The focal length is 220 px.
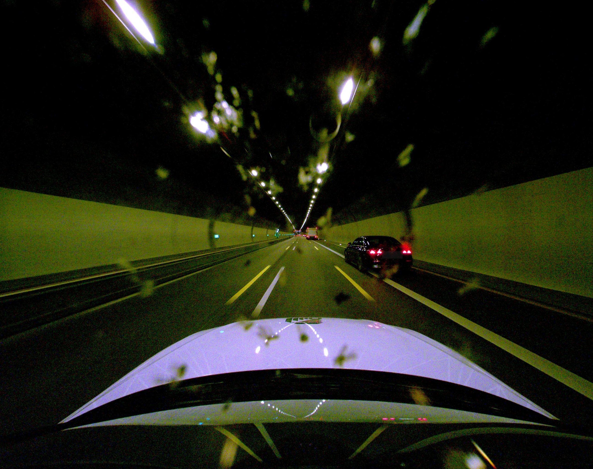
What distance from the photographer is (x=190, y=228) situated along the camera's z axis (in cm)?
1989

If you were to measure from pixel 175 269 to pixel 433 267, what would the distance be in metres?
10.3

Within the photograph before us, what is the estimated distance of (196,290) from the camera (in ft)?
20.5

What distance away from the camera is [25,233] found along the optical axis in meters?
8.02

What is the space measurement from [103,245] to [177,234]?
21.9ft

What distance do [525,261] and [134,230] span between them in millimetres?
17941

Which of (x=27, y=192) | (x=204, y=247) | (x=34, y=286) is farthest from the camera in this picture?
(x=204, y=247)

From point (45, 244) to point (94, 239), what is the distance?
201cm

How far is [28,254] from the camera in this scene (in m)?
8.03

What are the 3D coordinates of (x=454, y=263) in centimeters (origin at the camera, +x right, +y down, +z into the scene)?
(672, 132, 967)

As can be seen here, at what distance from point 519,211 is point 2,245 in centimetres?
1680

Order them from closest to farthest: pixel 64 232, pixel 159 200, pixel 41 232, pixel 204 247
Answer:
1. pixel 41 232
2. pixel 64 232
3. pixel 159 200
4. pixel 204 247

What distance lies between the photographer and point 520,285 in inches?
243

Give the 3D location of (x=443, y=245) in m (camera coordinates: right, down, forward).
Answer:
(6.88, 0.60, 10.70)

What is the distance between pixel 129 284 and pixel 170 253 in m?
11.7

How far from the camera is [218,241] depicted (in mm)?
26234

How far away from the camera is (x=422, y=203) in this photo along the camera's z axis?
39.6 feet

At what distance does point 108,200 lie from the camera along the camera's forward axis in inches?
438

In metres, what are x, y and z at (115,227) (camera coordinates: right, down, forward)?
(-9.90, -0.29, 11.85)

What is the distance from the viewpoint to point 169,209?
16165 millimetres

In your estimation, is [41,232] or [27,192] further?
[41,232]

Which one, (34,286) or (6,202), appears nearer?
(34,286)
